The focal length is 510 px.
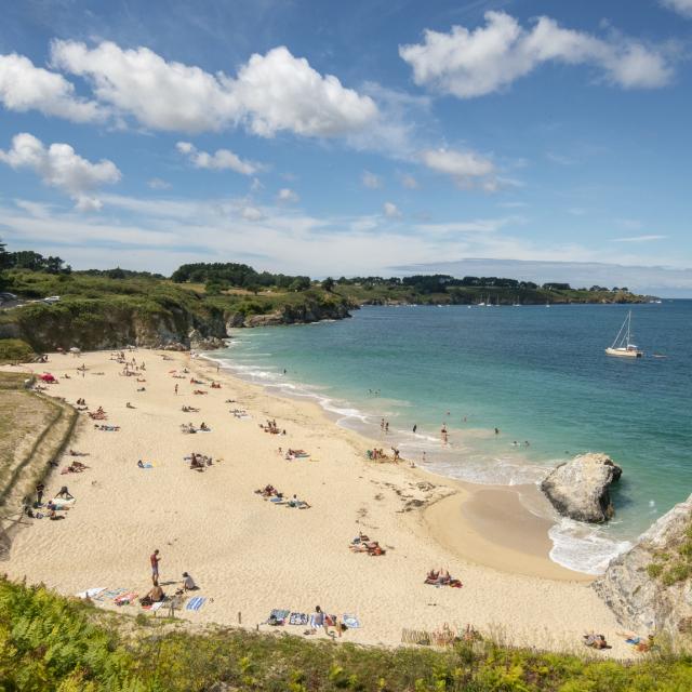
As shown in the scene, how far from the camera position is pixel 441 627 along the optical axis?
1658cm

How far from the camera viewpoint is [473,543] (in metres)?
23.7

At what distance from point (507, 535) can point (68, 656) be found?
798 inches

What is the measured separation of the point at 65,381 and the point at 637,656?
5011cm

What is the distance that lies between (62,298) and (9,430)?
5434cm

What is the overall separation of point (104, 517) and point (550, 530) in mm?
21217

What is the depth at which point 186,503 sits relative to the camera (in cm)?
2536

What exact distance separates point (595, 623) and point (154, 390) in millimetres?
43465

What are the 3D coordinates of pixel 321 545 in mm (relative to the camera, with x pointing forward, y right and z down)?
(22391, -1074, 8805)

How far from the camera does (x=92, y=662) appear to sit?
30.1 ft

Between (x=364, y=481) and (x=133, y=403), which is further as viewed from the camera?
(x=133, y=403)

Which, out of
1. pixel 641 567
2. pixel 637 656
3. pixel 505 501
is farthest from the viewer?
pixel 505 501

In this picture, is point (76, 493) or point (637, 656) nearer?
point (637, 656)

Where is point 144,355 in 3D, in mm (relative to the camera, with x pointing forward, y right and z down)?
(72062, -28646, 1306)

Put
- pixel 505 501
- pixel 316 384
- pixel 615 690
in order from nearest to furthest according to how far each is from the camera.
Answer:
pixel 615 690 < pixel 505 501 < pixel 316 384

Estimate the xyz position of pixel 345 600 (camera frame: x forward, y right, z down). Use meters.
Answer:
(18.05, -0.02, 9.06)

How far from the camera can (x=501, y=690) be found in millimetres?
10789

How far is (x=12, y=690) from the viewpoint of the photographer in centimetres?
773

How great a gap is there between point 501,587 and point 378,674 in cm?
1006

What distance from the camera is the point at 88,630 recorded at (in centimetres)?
1063

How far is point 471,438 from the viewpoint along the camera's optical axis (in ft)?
127

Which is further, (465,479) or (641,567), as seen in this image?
(465,479)

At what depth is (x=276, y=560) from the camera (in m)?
20.7
